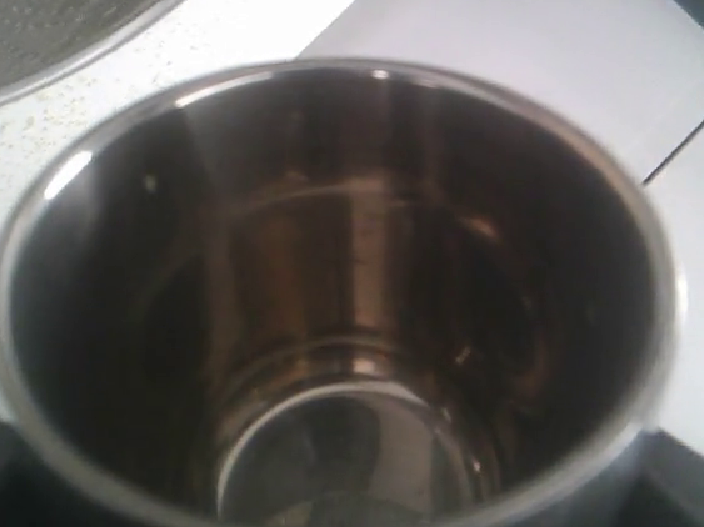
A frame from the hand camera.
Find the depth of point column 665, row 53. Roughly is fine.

Its depth is about 96 cm.

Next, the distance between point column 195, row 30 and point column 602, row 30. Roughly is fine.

Roughly 83 cm.

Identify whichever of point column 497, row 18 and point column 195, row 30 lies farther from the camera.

Looks like point column 497, row 18.

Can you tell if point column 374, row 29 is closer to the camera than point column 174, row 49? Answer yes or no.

No

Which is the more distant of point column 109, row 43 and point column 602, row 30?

Looks like point column 602, row 30.

